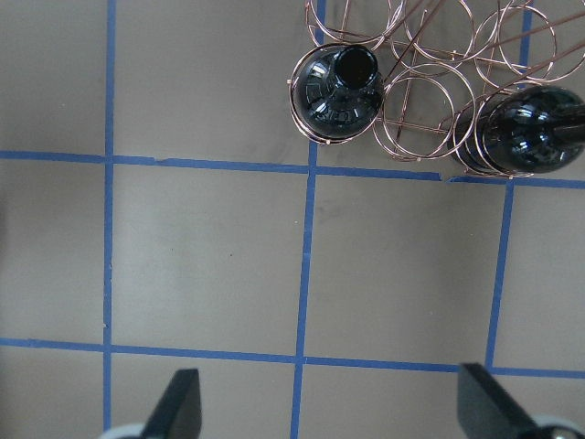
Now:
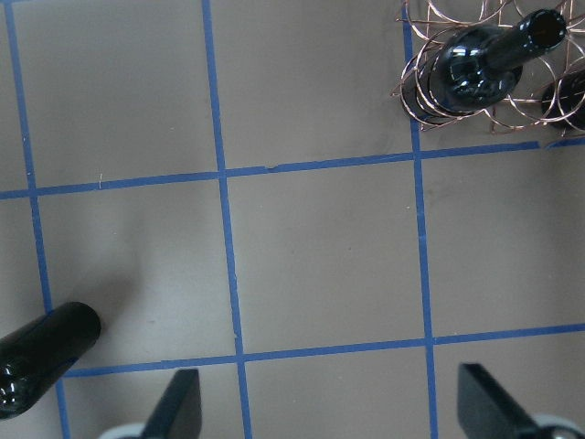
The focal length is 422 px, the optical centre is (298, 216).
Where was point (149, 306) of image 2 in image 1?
[20, 283]
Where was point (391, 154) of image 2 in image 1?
[286, 164]
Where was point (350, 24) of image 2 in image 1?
[260, 22]
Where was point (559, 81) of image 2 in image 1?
[458, 115]
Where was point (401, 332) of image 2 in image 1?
[273, 346]
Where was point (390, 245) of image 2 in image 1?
[273, 257]
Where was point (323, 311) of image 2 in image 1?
[196, 314]
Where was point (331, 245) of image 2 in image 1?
[212, 248]
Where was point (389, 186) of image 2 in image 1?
[280, 197]
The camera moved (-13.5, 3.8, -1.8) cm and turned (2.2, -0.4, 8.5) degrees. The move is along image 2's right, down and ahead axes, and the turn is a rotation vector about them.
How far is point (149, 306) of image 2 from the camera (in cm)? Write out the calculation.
Match in image 1: (20, 283)
Lens distortion: small
Corrected for the turn = (20, 283) rotated by (-2.2, 0.4, -8.5) degrees = (36, 340)
Parallax in x = 36 − 149 = -113 px
Pixels from centre = 36 − 298 = -262 px
Depth = (focal length × move right − pixels from centre × move ahead) ÷ parallax = (422 × (-13.5) − (-262) × (-1.8)) ÷ (-113) = (-5697 − 471.6) ÷ (-113) = -6168.6 ÷ (-113) = 54.6 cm
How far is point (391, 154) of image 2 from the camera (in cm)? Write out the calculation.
Match in image 1: (286, 164)
Lens distortion: small
Corrected for the turn = (286, 164) rotated by (-2.2, 0.4, -8.5) degrees = (283, 182)
Parallax in x = 283 − 391 = -108 px
Pixels from centre = 283 − 298 = -15 px
Depth = (focal length × move right − pixels from centre × move ahead) ÷ parallax = (422 × (-13.5) − (-15) × (-1.8)) ÷ (-108) = (-5697 − 27) ÷ (-108) = -5724 ÷ (-108) = 53.0 cm
